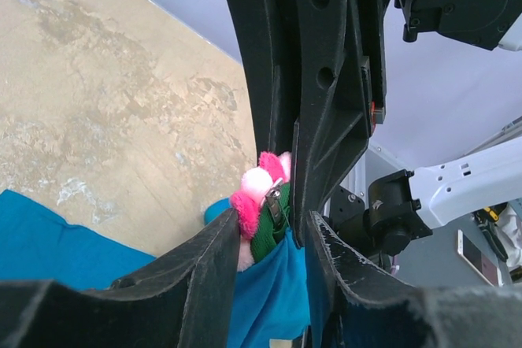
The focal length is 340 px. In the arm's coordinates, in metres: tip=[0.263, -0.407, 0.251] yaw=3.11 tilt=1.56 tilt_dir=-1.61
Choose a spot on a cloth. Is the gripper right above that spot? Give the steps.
Cloth: pixel (19, 243)
Going straight down, the gripper lands at: (271, 217)
Error right in the image ≈ -0.106 m
Error up in the image ≈ 0.053 m (measured in the arm's xy plane; from this camera angle, the point appears below the landing spot)
Image right, in the arm's axes = (cos(yaw), sin(yaw)) = (cos(3.11), sin(3.11)) = (-1.000, 0.032)
Image up, in the arm's axes = (-sin(yaw), cos(yaw)) = (-0.032, -1.000)
Move = error right × image right + error up × image up = -0.106 × (-1.000, 0.032) + 0.053 × (-0.032, -1.000) = (0.104, -0.056) m
Target = tip + move = (0.263, -0.407) + (0.104, -0.056) = (0.367, -0.463) m
Distance to move = √(0.104² + (-0.056)²) = 0.118 m
Lined up (within 0.02 m)? 0.118 ≥ 0.02, so no
